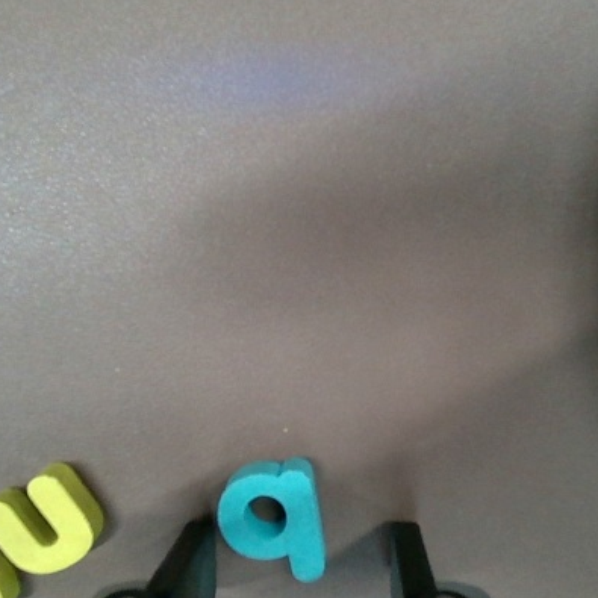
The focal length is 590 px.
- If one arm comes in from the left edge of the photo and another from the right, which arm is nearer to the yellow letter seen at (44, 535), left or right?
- Left
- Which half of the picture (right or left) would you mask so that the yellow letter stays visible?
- Right
